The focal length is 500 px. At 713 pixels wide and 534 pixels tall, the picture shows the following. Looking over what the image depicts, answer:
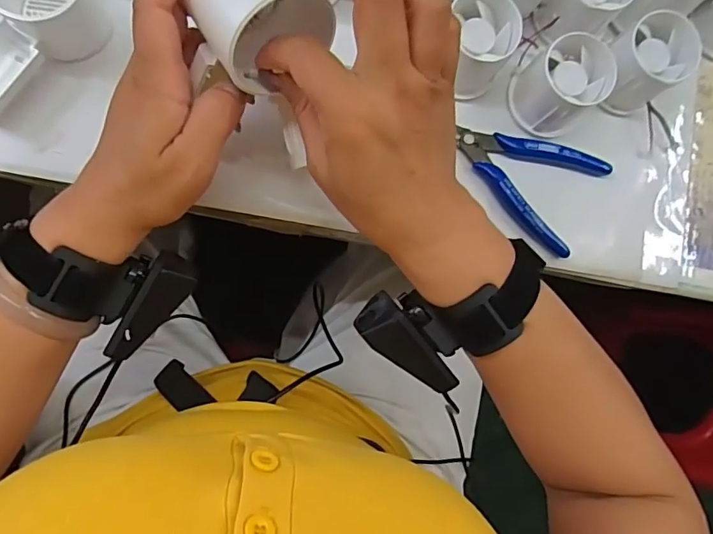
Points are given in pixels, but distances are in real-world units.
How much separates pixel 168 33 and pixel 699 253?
0.395 meters

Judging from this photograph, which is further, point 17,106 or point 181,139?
point 17,106

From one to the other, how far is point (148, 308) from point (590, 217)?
1.054 feet

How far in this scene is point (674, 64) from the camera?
1.160ft

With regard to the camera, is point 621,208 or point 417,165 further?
point 621,208

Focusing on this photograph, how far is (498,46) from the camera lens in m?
0.340

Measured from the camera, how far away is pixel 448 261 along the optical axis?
253mm

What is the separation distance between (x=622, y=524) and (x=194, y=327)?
42.9 centimetres

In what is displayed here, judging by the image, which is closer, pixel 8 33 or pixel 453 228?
pixel 453 228

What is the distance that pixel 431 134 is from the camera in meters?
0.238

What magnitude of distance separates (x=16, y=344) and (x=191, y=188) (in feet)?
0.408

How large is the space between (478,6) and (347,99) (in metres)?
0.176

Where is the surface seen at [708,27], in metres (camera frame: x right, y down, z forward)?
(0.267, -0.182, 0.381)

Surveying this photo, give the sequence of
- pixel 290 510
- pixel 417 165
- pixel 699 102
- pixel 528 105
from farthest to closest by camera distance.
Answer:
pixel 699 102
pixel 528 105
pixel 417 165
pixel 290 510

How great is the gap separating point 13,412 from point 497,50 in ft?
1.203

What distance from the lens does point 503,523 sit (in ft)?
1.685

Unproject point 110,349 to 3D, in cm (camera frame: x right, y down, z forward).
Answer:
(-15.0, 5.0, 30.5)

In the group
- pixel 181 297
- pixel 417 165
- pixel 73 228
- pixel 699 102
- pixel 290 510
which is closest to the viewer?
pixel 290 510

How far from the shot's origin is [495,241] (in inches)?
10.53

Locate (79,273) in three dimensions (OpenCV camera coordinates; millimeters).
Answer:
(-146, 3, 265)

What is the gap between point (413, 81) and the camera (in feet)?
0.732

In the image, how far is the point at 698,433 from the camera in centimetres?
81.6

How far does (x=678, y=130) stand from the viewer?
39.5 centimetres
